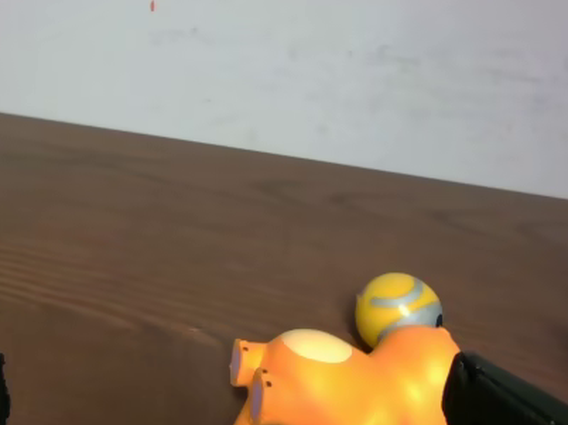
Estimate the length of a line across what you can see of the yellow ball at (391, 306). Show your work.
Real span ~ 5.5 cm
Opposite edges: (355, 319), (434, 292)
Apparent span = sqrt((434 - 355)**2 + (319 - 292)**2) = 83 px
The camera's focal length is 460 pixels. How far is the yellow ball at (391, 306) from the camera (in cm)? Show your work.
Depth = focal length * real span / apparent span = 460 * 5.5 / 83 = 30.5 cm
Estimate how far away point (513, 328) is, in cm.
36.8
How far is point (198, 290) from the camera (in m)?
0.372
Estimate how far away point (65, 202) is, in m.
0.467
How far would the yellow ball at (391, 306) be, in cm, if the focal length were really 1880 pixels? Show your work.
Depth = focal length * real span / apparent span = 1880 * 5.5 / 83 = 124.6 cm
